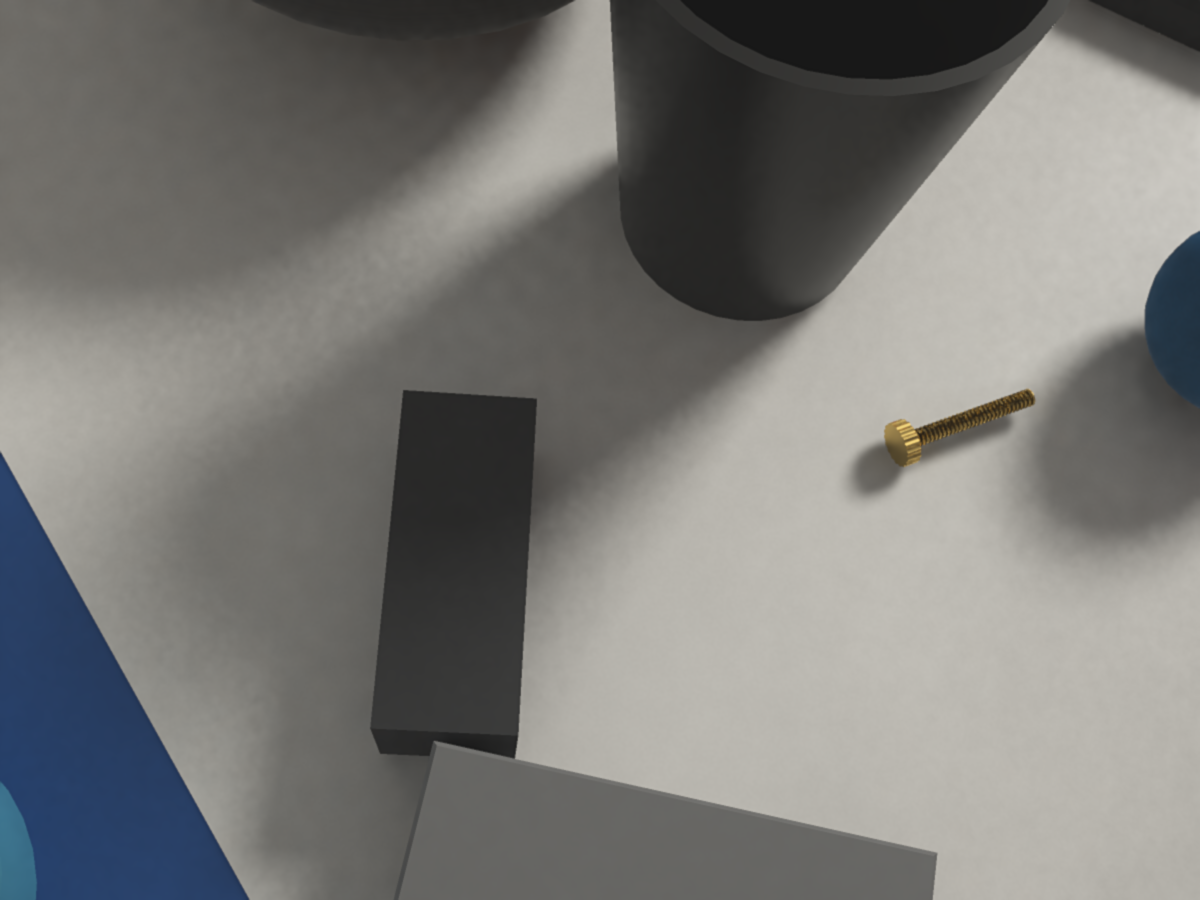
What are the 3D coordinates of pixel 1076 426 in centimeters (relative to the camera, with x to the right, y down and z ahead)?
(10.2, -0.5, 29.1)

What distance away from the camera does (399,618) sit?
23.7 cm

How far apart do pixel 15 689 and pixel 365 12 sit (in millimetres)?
145

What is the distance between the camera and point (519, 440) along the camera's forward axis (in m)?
0.252

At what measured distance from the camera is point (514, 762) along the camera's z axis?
0.744ft

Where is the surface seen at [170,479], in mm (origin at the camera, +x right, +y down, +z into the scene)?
(-86, 6, 270)

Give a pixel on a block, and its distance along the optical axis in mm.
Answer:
[456, 575], 241 mm

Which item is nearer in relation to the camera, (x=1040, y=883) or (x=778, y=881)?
(x=778, y=881)

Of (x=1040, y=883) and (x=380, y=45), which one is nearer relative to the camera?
(x=1040, y=883)

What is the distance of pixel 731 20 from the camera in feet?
0.938

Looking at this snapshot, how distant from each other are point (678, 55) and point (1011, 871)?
0.161 m

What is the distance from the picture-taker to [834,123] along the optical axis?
8.30 inches

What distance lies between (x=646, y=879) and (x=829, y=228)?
0.120 meters

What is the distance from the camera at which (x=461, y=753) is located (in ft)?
0.743

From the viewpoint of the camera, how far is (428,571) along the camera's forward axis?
241 millimetres

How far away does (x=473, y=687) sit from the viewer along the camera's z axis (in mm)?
234

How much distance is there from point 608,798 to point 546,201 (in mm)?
137

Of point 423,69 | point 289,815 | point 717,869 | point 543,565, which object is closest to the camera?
point 717,869
